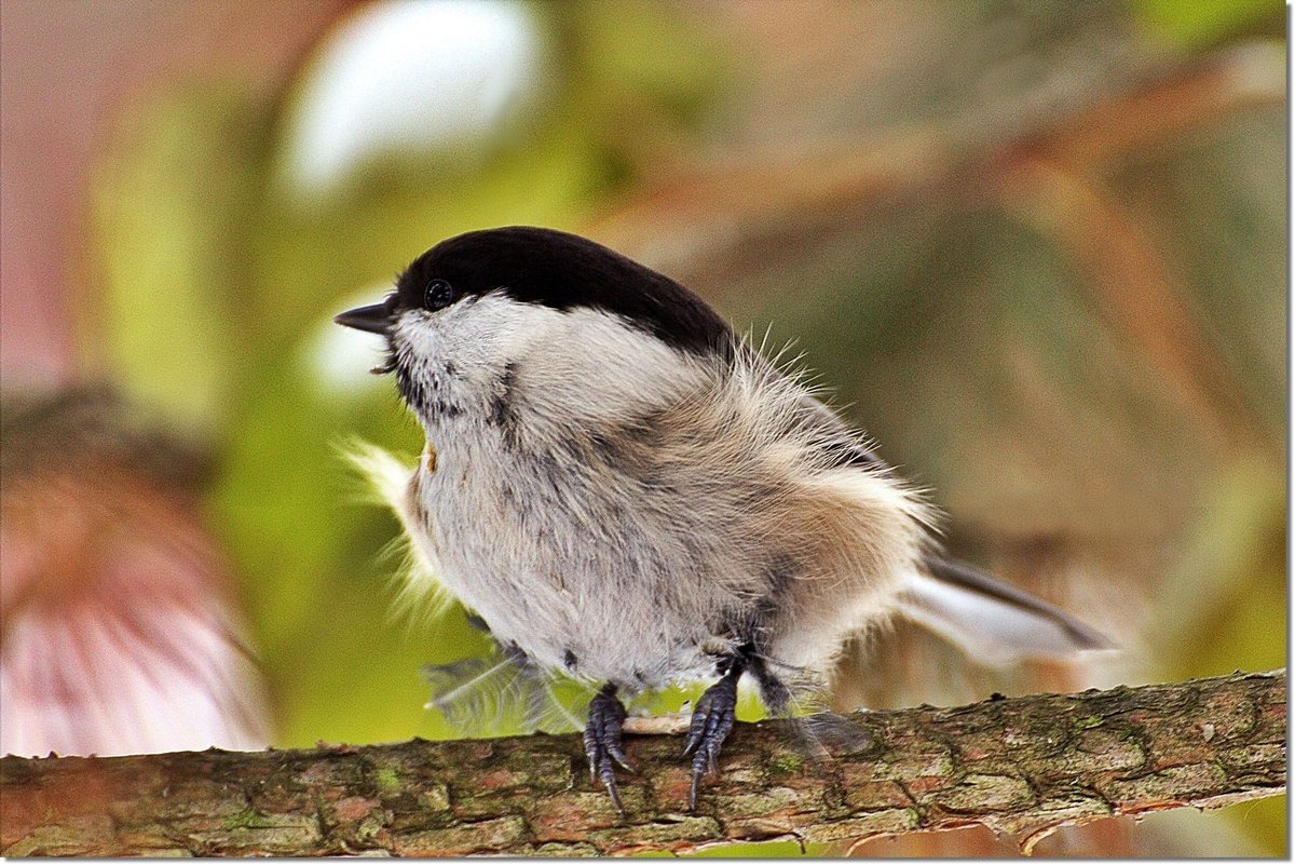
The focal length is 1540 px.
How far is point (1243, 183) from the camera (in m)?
0.24
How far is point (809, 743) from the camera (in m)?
0.20
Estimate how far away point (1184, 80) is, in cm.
23.8
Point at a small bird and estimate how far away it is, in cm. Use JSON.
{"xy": [656, 491], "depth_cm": 19.2}
